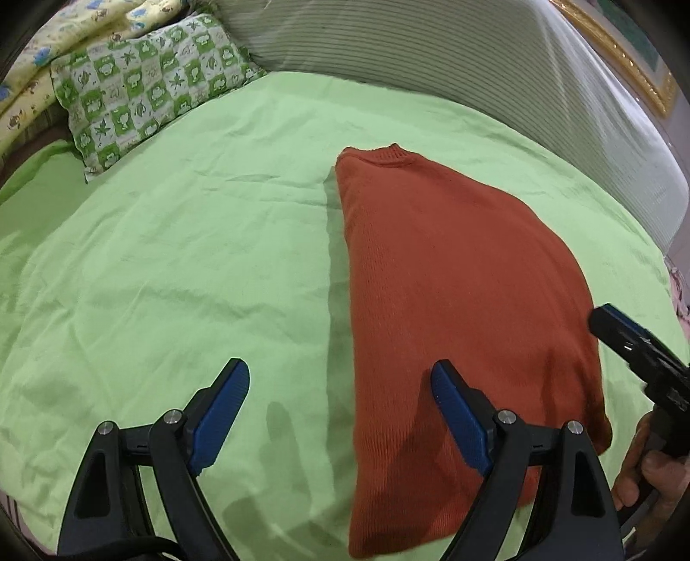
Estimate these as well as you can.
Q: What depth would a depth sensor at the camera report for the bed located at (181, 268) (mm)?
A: about 170 mm
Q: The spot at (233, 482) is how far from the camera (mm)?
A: about 106 mm
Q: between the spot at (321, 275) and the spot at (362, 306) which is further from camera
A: the spot at (321, 275)
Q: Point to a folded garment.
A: (453, 302)
